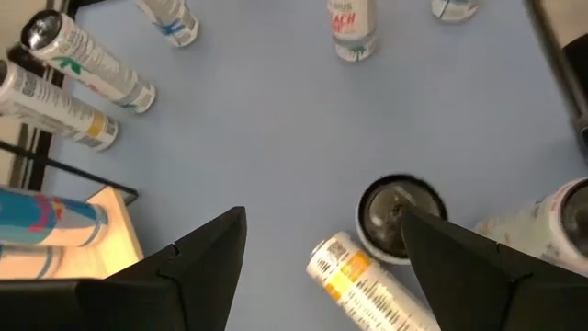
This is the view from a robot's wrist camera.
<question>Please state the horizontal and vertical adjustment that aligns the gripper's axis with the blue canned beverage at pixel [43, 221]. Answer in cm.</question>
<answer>26.2 left / 9.4 down</answer>
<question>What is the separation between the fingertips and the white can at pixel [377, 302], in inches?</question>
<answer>7.7</answer>
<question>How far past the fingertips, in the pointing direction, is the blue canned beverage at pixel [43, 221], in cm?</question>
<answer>15.9</answer>
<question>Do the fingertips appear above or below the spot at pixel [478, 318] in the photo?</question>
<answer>above</answer>
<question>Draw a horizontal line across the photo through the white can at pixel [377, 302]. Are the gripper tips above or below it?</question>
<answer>above</answer>
